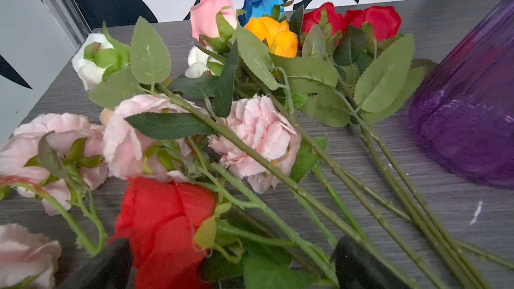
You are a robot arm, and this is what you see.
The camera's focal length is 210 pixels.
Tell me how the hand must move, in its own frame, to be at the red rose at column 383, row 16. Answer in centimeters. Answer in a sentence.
The fingertips will meet the red rose at column 383, row 16 after a gripper-frame move of 17.0 cm to the right, 8.6 cm up and 20.1 cm forward.
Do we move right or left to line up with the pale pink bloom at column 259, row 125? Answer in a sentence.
Relative to the gripper, the pale pink bloom at column 259, row 125 is on the right.
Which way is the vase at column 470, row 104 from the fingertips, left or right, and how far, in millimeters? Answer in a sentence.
The sideways correction needed to align the end effector with the vase at column 470, row 104 is 166 mm to the right.
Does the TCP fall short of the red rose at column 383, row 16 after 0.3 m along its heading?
no
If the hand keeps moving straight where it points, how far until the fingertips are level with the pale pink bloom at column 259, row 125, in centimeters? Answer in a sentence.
In the gripper's forward direction, the gap from the tips to the pale pink bloom at column 259, row 125 measures 6.9 cm.
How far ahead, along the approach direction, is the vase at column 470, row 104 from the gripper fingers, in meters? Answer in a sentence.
The gripper's remaining advance to be level with the vase at column 470, row 104 is 0.076 m.
